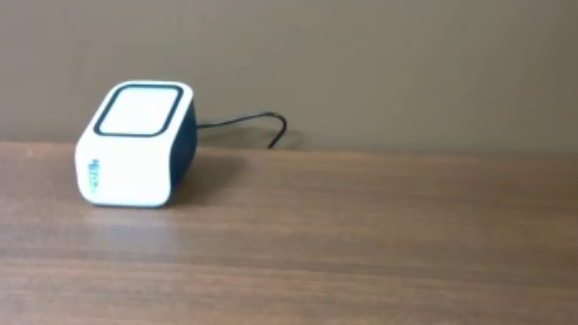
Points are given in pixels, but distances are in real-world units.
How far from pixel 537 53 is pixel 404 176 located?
20.1cm

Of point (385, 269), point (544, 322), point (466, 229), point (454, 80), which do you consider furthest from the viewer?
point (454, 80)

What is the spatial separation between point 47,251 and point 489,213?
1.280 feet

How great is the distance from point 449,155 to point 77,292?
41.7 cm

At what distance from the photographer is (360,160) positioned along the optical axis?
2.002ft

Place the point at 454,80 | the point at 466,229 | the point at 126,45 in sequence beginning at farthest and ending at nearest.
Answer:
1. the point at 126,45
2. the point at 454,80
3. the point at 466,229

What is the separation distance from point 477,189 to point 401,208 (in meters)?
0.093

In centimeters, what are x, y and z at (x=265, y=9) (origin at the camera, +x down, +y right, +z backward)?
(-16.6, -2.3, -59.5)

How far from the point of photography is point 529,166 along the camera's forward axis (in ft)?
1.902

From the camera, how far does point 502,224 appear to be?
47.4 cm

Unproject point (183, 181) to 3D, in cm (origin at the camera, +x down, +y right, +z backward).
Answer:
(2.0, -10.7, -58.0)

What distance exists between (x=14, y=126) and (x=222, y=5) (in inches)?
12.12

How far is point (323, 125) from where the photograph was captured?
2.101 ft

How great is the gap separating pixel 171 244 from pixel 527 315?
0.957 feet

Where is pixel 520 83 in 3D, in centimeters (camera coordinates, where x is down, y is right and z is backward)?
(-8.9, 26.3, -57.9)

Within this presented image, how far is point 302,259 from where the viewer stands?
44.3 centimetres

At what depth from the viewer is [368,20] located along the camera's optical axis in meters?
0.580

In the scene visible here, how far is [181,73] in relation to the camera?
0.643m

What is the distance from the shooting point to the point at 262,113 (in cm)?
64.7

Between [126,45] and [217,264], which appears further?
[126,45]

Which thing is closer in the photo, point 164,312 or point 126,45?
point 164,312

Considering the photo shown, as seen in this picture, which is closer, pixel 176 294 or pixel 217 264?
pixel 176 294

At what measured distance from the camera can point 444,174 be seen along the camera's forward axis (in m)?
0.571
